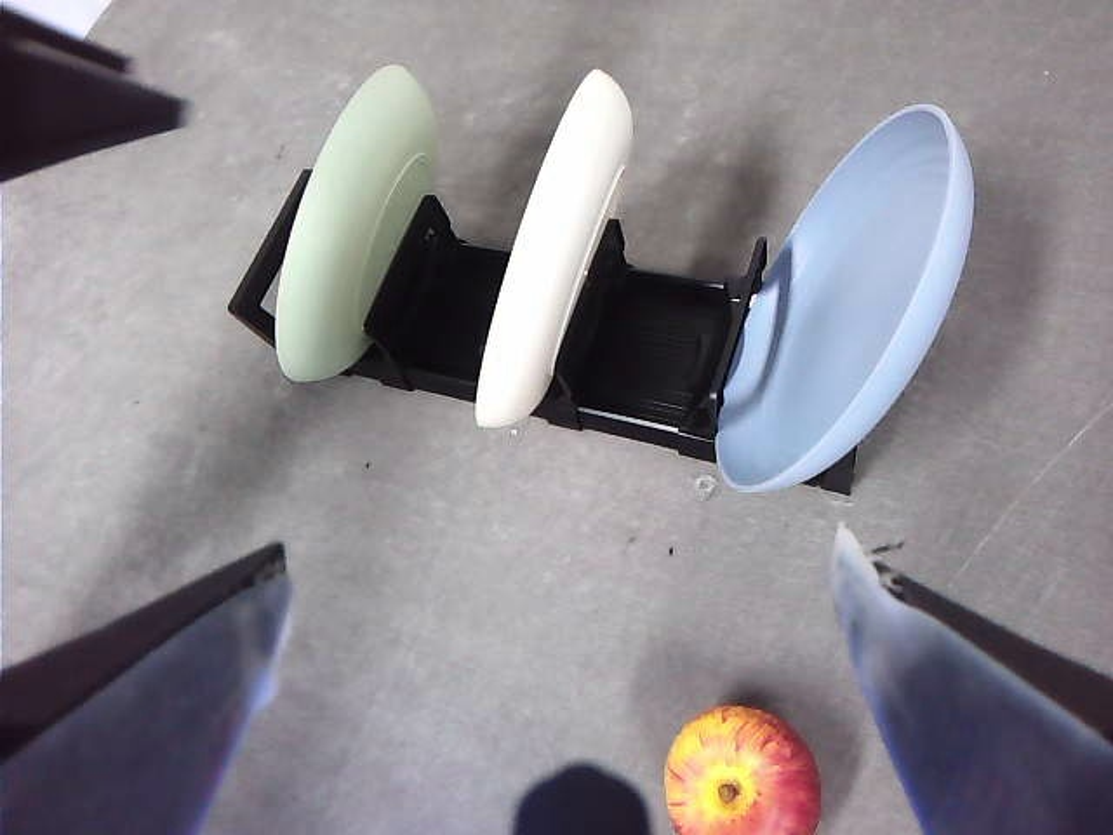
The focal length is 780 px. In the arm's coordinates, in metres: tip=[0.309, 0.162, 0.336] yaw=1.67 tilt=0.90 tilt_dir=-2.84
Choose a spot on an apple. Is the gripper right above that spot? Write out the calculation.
Apple: pixel (743, 773)
Going straight down, the gripper lands at: (703, 741)
Offset right in the image ≈ 0.016 m
Offset up in the image ≈ -0.013 m
Image right, in the arm's axes = (cos(yaw), sin(yaw)) = (cos(1.67), sin(1.67)) = (-0.099, 0.995)
Image up, in the arm's axes = (-sin(yaw), cos(yaw)) = (-0.995, -0.099)
Move = offset right × image right + offset up × image up = 0.016 × (-0.099, 0.995) + (-0.013) × (-0.995, -0.099) = (0.011, 0.017) m
Target = tip + move = (0.309, 0.162) + (0.011, 0.017) = (0.320, 0.179) m
Distance to move = √(0.011² + 0.017²) = 0.02025 m
Lined up (within 0.02 m)? 0.02025 ≥ 0.02, so no
